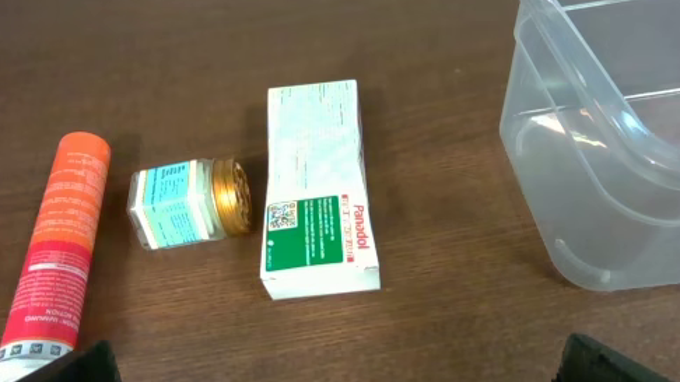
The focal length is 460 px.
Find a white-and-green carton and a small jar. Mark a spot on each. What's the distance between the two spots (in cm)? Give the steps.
White-and-green carton: at (318, 255), depth: about 19.8 cm
Small jar: at (190, 195), depth: about 21.2 cm
Difference across the image: about 6.6 cm
Depth difference = 21.2 - 19.8 = 1.4 cm
Distance = sqrt(difference across the image^2 + depth difference^2) = sqrt(6.6^2 + 1.4^2) = 6.7 cm
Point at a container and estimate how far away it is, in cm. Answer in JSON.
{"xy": [626, 34], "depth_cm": 23.4}
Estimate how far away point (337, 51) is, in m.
0.320
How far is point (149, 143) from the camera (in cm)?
28.5
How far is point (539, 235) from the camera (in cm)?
22.3
